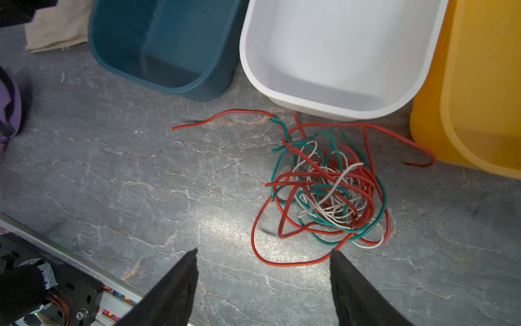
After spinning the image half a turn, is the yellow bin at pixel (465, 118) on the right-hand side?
No
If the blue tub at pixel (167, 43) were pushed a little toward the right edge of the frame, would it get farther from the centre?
No
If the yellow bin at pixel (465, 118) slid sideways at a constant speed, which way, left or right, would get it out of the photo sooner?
Right
